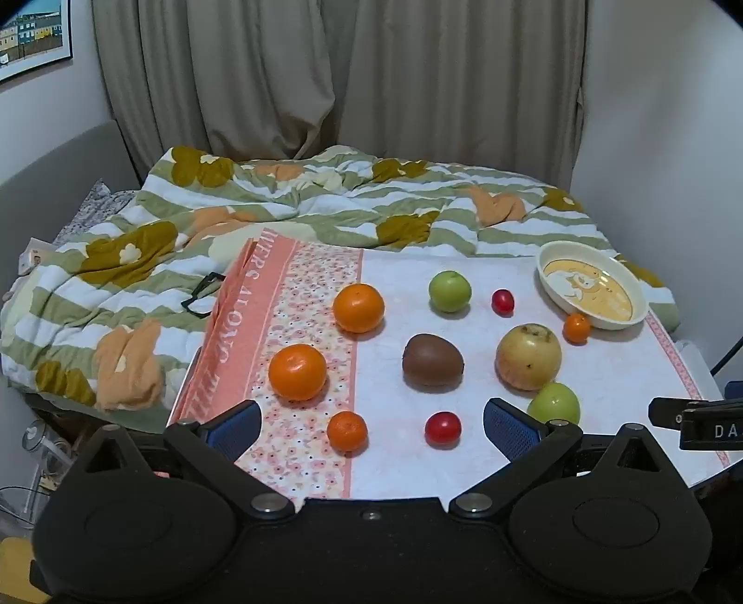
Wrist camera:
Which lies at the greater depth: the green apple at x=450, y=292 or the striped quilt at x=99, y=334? The striped quilt is farther.
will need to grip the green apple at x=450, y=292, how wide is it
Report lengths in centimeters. Approximately 5.1 centimetres.
